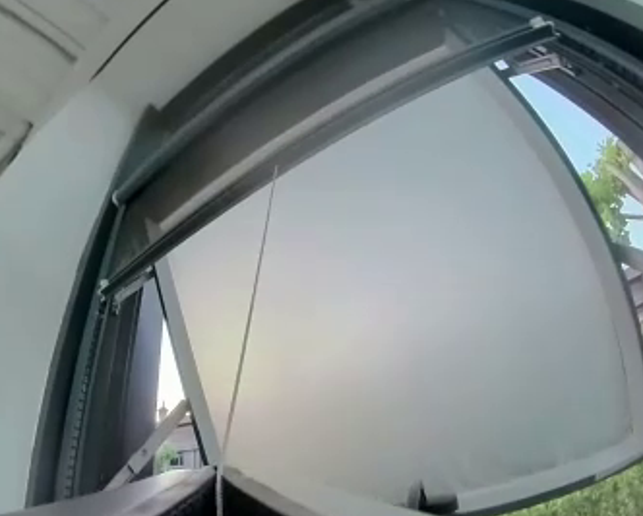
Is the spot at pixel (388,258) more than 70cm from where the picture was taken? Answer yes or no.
No.
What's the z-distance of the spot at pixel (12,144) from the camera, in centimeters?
96.9cm.
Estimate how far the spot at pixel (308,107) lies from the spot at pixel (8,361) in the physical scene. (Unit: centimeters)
72.0cm.
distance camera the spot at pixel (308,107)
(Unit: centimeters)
59.2cm.
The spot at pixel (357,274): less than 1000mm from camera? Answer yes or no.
Yes.
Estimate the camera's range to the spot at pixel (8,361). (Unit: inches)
10.3in.
